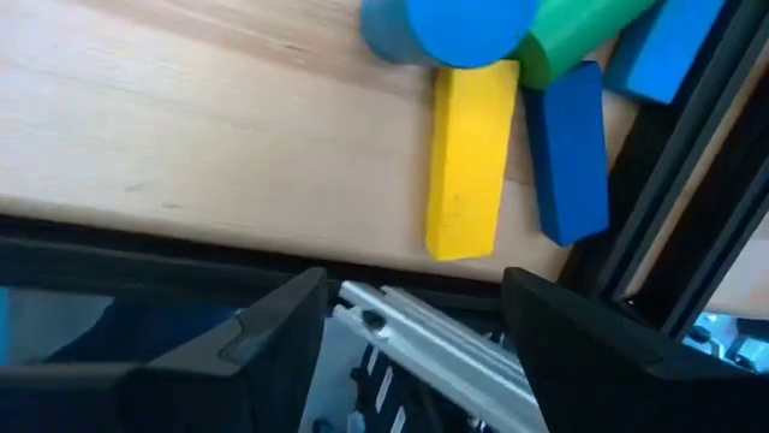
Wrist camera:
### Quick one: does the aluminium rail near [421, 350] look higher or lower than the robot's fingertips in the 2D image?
Lower

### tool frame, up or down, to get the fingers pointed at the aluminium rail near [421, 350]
Down

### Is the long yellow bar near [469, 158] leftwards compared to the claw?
No

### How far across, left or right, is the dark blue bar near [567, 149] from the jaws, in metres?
Right by 0.064 m

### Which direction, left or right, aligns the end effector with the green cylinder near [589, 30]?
Right

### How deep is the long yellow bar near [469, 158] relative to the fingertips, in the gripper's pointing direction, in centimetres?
5.1 cm

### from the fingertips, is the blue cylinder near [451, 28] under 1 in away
No

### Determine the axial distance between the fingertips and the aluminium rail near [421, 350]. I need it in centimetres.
2.2 cm

